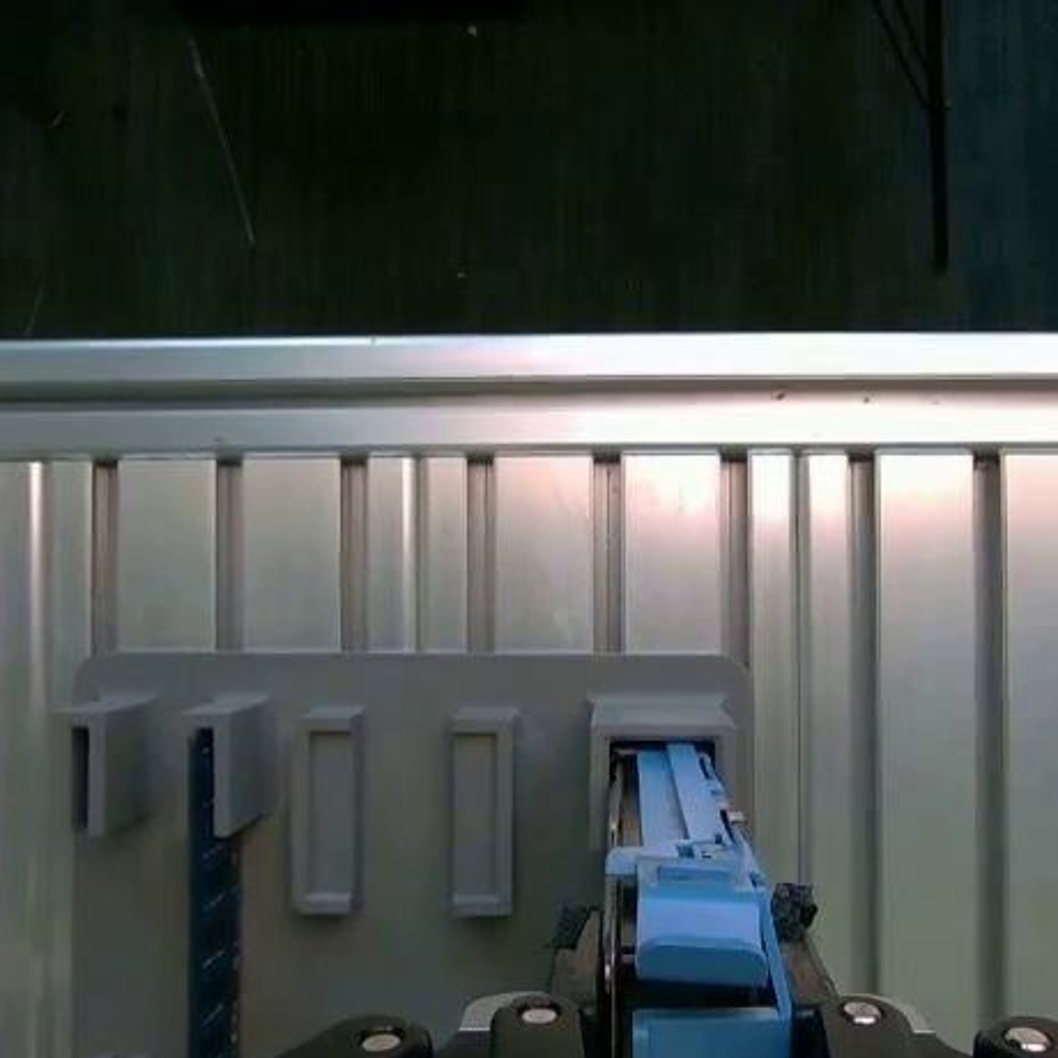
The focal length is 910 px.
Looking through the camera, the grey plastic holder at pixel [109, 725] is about 25.7 centimeters away.
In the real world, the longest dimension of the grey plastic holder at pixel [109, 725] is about 3.9 centimeters.
